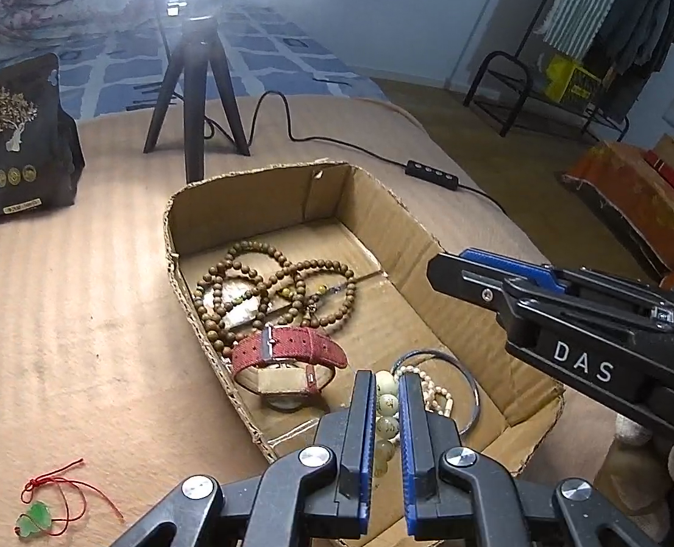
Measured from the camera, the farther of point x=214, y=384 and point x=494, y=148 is point x=494, y=148.
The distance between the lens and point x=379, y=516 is 18.1 cm.
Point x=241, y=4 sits 115.8 cm from the camera.
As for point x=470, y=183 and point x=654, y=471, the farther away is point x=470, y=183.
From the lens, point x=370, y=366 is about 25.2 cm away.
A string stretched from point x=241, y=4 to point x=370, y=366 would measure 149.4 cm.
